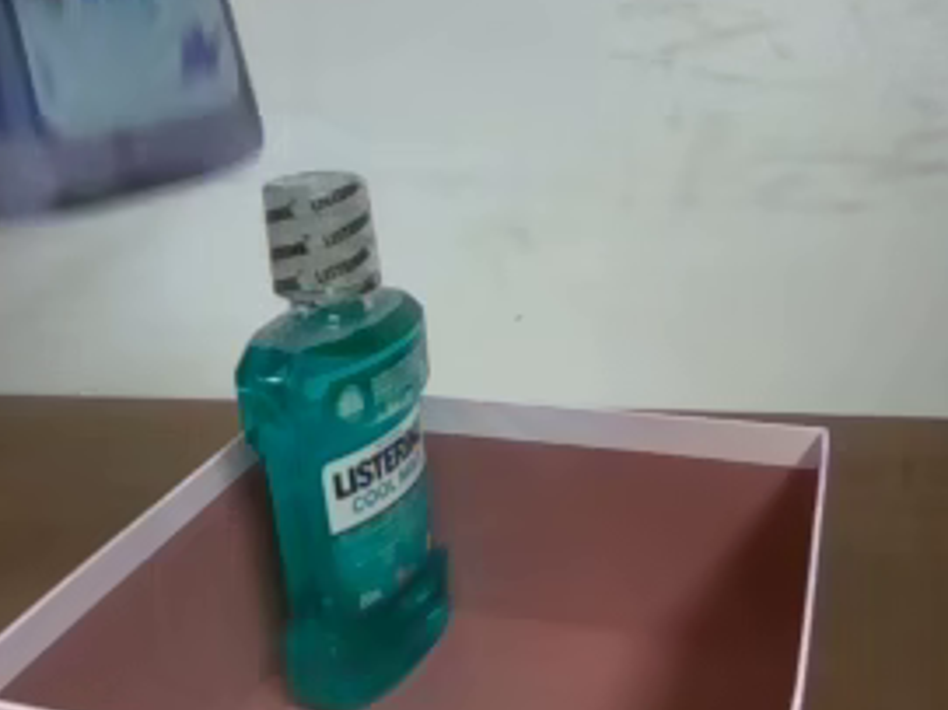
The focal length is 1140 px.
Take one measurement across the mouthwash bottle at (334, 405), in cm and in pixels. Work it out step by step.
True size ~ 17.8 cm
Edges: (312, 172), (363, 705)
Apparent size = sqrt((363 - 312)**2 + (705 - 172)**2) = 535 px
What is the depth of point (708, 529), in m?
0.41
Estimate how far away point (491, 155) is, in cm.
57.5
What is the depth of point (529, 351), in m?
0.63
